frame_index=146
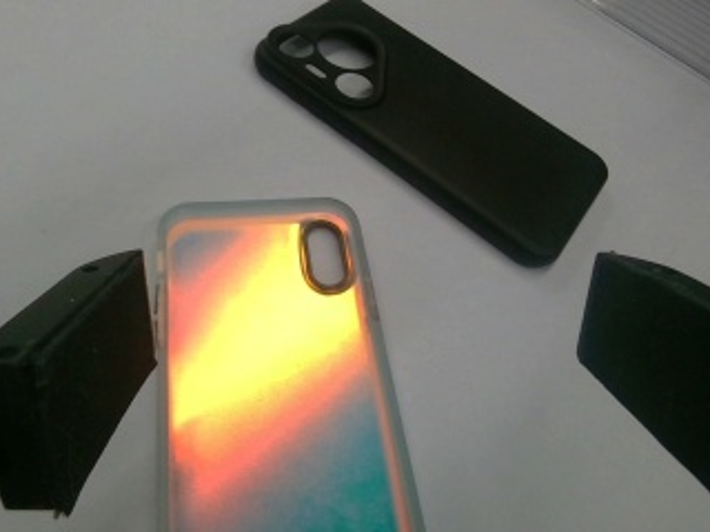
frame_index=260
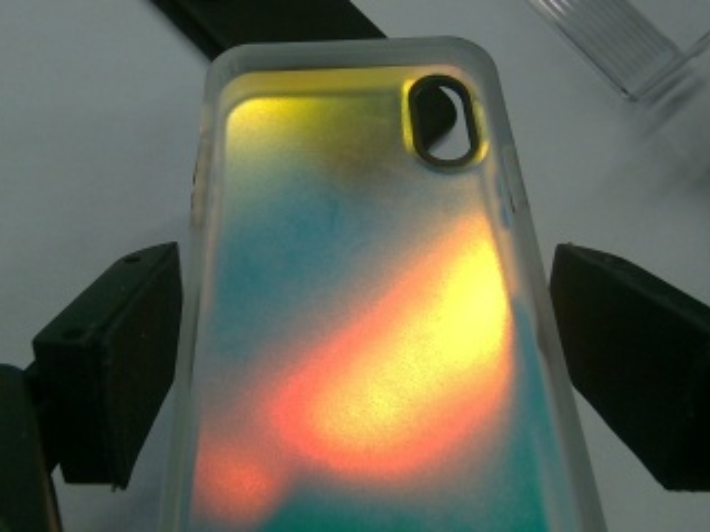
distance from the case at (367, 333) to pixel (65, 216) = 11.3 centimetres
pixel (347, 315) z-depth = 8.6 centimetres
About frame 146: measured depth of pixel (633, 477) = 17.3 centimetres
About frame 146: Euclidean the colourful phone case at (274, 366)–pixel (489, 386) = 7.7 centimetres
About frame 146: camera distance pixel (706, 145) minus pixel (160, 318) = 11.5 centimetres
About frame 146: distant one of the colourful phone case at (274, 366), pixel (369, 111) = pixel (369, 111)
